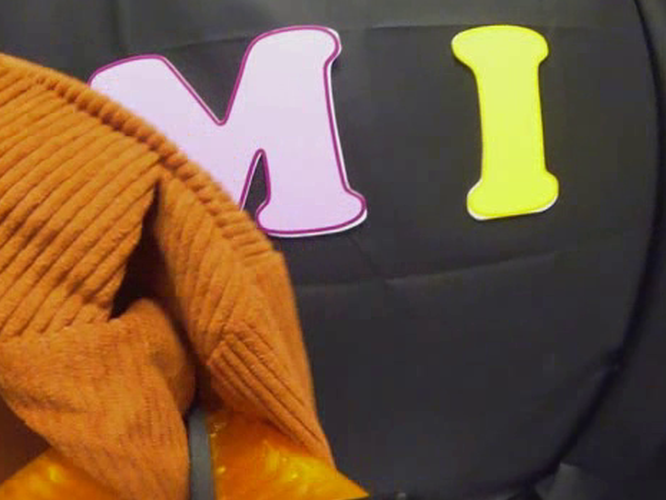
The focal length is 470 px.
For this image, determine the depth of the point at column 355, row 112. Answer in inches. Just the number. 22.2
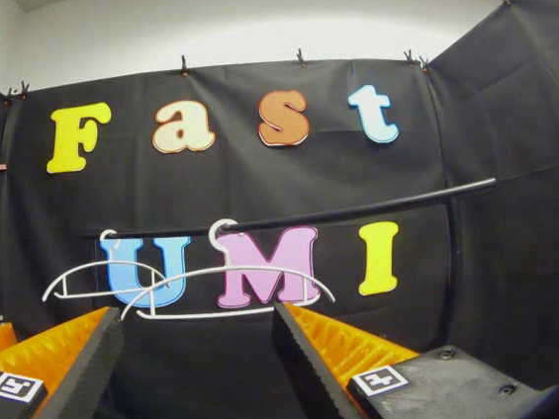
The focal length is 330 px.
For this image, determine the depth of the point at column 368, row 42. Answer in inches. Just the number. 65.3
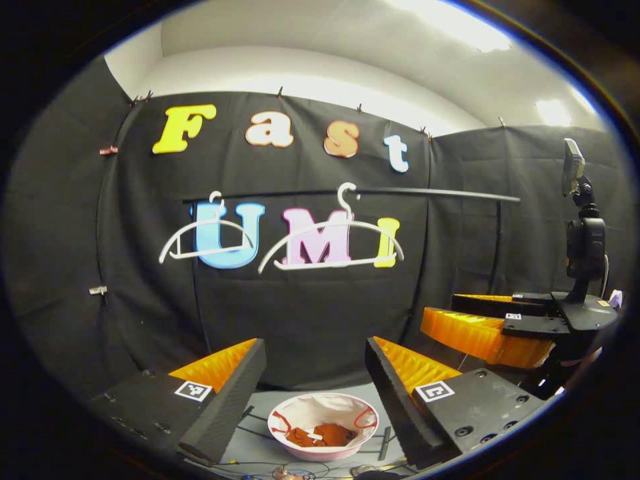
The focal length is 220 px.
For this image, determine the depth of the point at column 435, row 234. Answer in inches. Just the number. 42.4
